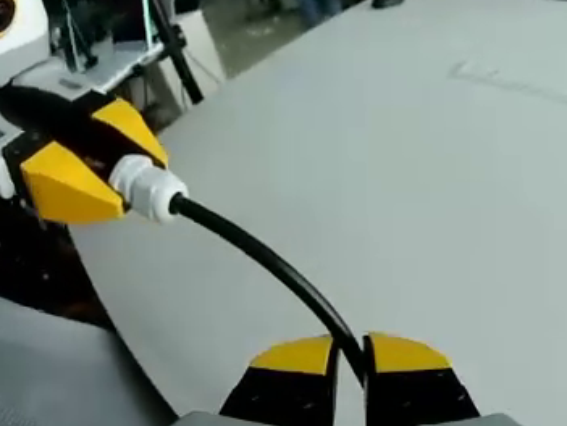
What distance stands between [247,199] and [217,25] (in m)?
4.582

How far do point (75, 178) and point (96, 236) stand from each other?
0.421 metres

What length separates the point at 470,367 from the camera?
0.205 meters

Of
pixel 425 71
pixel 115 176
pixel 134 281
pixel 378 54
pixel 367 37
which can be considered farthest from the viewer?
pixel 367 37

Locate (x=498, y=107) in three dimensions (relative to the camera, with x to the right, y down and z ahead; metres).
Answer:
(0.286, -0.138, 0.378)

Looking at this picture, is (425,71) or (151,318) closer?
(151,318)

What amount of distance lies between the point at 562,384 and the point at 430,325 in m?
0.120

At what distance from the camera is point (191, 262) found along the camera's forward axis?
376 millimetres

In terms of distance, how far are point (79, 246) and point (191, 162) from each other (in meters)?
0.231

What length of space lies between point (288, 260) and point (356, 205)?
0.299 feet

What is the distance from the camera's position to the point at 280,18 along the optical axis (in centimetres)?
377.5

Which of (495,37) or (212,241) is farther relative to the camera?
(495,37)

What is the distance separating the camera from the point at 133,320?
13.60 inches

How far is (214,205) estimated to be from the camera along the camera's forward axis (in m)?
0.430

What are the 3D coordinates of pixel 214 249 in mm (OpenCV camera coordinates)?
(-78, 42, 379)

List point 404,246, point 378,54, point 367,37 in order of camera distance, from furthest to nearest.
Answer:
1. point 367,37
2. point 378,54
3. point 404,246

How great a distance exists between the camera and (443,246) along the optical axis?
282 millimetres

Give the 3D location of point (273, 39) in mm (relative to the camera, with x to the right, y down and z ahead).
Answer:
(-148, -1797, 3255)

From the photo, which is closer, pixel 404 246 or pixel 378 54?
pixel 404 246

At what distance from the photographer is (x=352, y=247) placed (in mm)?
318

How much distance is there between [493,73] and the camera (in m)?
0.435

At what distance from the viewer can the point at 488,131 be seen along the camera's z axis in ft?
1.164

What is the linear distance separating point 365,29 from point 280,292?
66.7 centimetres
